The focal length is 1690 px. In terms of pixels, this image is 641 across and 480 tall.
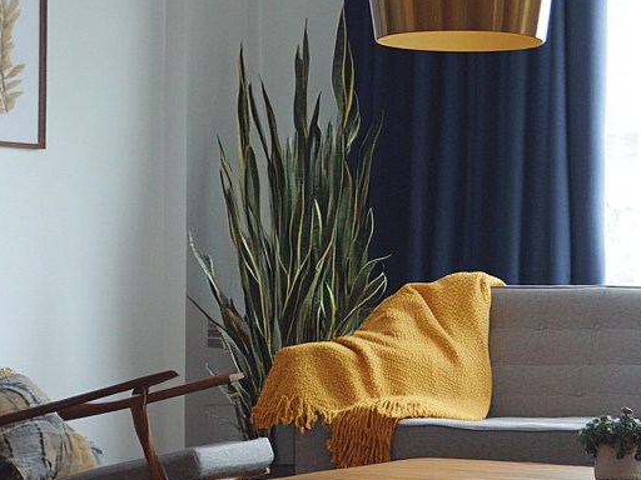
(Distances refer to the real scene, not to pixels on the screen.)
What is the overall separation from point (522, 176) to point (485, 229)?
0.83 ft

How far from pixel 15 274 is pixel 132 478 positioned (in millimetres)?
1886

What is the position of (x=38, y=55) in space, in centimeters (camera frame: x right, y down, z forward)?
(-99, -65, 610)

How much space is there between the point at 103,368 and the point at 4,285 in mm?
562

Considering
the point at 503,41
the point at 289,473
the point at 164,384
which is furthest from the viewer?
the point at 164,384

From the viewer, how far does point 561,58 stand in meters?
5.94

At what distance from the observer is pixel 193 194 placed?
660 cm

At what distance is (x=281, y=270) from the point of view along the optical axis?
578 cm

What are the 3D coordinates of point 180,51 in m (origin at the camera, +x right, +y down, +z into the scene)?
(-0.53, -0.72, 6.55)

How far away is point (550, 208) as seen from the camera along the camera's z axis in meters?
5.91

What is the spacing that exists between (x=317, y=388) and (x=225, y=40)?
2.16m

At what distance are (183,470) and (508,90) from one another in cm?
232

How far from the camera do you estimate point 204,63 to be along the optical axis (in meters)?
6.64

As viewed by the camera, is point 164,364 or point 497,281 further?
point 164,364

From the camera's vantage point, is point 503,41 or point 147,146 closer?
point 503,41

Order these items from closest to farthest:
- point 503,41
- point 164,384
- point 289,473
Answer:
point 503,41, point 289,473, point 164,384

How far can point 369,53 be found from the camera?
634cm

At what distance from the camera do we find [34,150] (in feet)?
20.0

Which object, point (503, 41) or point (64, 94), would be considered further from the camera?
point (64, 94)

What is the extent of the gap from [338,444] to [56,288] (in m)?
1.65

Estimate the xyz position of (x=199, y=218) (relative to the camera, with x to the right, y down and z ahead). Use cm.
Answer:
(-46, -8, 663)

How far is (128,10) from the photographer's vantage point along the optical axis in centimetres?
645

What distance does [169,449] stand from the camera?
21.6 ft
